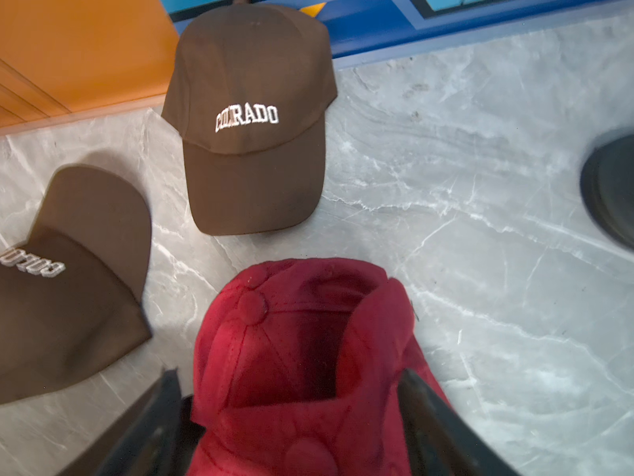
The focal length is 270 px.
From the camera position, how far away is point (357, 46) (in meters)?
0.34

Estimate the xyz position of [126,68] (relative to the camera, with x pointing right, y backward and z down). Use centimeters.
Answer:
(-23.5, -30.0, -19.4)

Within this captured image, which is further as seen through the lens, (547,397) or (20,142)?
(20,142)

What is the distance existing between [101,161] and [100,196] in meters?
0.07

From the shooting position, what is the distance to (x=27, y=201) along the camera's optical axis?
298 mm

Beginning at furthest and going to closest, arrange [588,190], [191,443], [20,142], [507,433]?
[20,142] > [588,190] > [507,433] > [191,443]

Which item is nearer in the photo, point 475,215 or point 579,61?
point 475,215

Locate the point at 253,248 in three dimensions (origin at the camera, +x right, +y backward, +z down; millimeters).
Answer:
(-69, -281, 11)

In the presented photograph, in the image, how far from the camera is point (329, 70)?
28.1cm

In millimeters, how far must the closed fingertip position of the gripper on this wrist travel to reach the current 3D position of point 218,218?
200

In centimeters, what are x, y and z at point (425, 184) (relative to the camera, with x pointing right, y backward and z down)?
(11.2, -29.2, -5.2)

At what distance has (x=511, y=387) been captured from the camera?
252 mm

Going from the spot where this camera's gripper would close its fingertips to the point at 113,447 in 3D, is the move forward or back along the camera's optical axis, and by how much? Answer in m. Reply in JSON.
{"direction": "back", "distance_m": 0.043}

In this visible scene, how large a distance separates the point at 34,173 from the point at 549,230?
1.941 feet

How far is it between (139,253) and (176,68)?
19.3 cm

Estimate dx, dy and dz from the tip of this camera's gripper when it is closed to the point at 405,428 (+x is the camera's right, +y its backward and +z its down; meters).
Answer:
(0.034, 0.017, 0.001)

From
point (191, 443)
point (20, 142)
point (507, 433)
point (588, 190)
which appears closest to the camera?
point (191, 443)

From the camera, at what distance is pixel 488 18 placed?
0.34 meters

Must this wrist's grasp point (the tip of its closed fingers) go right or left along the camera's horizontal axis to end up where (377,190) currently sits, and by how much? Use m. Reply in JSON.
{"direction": "right", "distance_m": 0.072}

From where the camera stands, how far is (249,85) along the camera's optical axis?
23.3cm

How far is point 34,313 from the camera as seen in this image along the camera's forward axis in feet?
0.65

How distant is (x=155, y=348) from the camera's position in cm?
26.1

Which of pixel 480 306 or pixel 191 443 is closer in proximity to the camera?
pixel 191 443

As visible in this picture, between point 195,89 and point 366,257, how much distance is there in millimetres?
242

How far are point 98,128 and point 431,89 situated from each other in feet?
1.36

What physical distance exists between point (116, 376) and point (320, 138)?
0.32 meters

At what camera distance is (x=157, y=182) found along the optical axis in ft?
0.98
